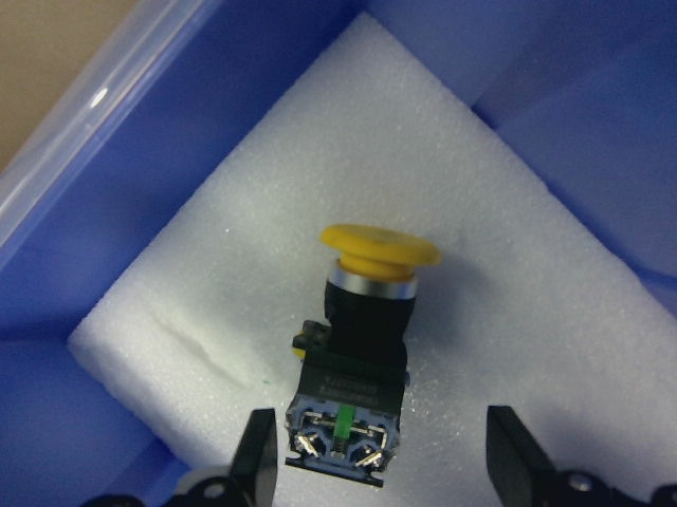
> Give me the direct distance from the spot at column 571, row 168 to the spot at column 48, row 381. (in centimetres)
The 3D distance between the spot at column 571, row 168 and the spot at column 48, row 381 comes to 18.8 cm.
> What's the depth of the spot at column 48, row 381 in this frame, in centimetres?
Along the camera's viewing axis, the spot at column 48, row 381 is 17.6 cm out.
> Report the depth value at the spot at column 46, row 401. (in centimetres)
In this image, the depth of the spot at column 46, row 401 is roughly 16.9 cm.
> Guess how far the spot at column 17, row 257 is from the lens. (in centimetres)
The depth at the spot at column 17, row 257 is 15.0 cm.
